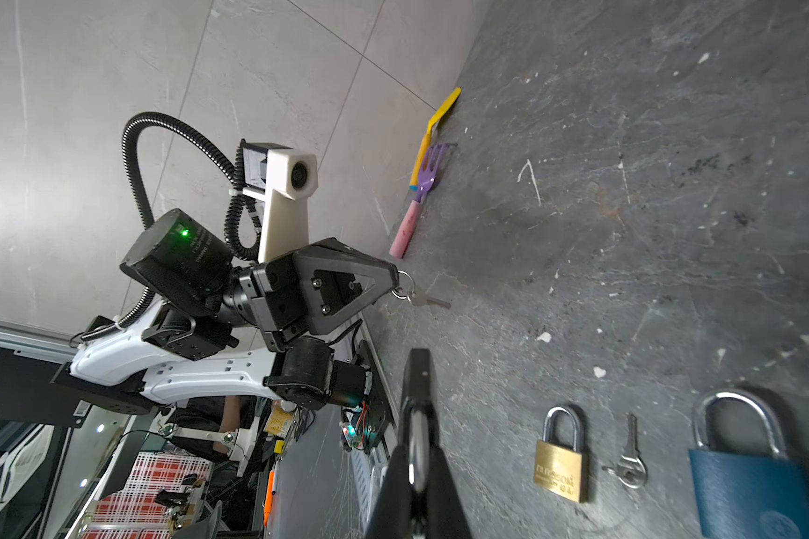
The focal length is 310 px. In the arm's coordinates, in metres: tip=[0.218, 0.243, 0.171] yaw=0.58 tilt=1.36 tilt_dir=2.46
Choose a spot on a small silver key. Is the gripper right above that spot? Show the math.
Small silver key: pixel (629, 470)
Where the gripper would land: (666, 506)
Error right in the image ≈ -0.010 m
Error up in the image ≈ 0.017 m
Image right, in the arm's axes = (cos(yaw), sin(yaw)) = (cos(0.58), sin(0.58)) = (0.836, 0.548)
Image up, in the arm's axes = (-sin(yaw), cos(yaw)) = (-0.548, 0.836)
Move = error right * image right + error up * image up = -0.010 * (0.836, 0.548) + 0.017 * (-0.548, 0.836) = (-0.018, 0.009) m
Target = tip + move = (0.218, 0.243) + (-0.018, 0.009) = (0.200, 0.252) m
Distance to move = sqrt((-0.018)^2 + 0.009^2) = 0.02012 m
Lined up (within 0.02 m)? 0.02012 >= 0.02, so no
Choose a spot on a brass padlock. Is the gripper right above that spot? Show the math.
Brass padlock: pixel (560, 469)
Where the gripper would land: (666, 506)
Error right in the image ≈ -0.049 m
Error up in the image ≈ 0.025 m
Image right, in the arm's axes = (cos(yaw), sin(yaw)) = (cos(0.58), sin(0.58)) = (0.836, 0.548)
Image up, in the arm's axes = (-sin(yaw), cos(yaw)) = (-0.548, 0.836)
Move = error right * image right + error up * image up = -0.049 * (0.836, 0.548) + 0.025 * (-0.548, 0.836) = (-0.055, -0.006) m
Target = tip + move = (0.218, 0.243) + (-0.055, -0.006) = (0.163, 0.237) m
Distance to move = sqrt((-0.055)^2 + (-0.006)^2) = 0.055 m
Lined up (within 0.02 m)? 0.055 >= 0.02, so no
